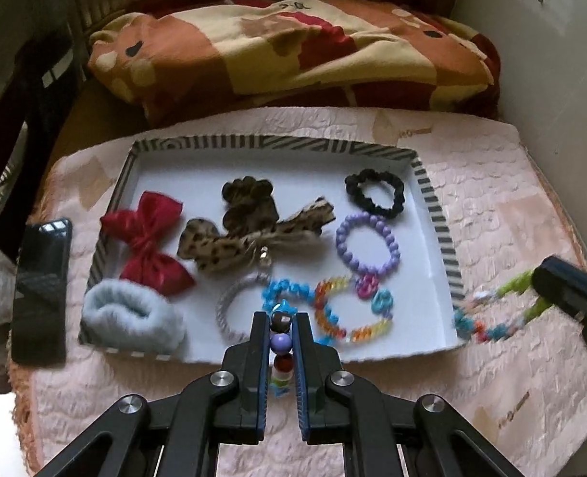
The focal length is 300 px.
Going by depth from the camera, is the leopard bow at (244, 238) the nearer one relative to the black scrunchie at (376, 193)? Write 1 for yes and 0 for no.
1
Tell me if pixel (81, 66) is nearer to the camera than 30 cm. Write 1 for yes and 0 for no.
0
what depth is the black phone at (42, 289) at
Give it in centimeters.
21.5
Who's farther from the camera here, pixel (468, 250) or the red bow at (150, 245)?
pixel (468, 250)
distance camera pixel (284, 343)
Give it in centimeters.
10.9
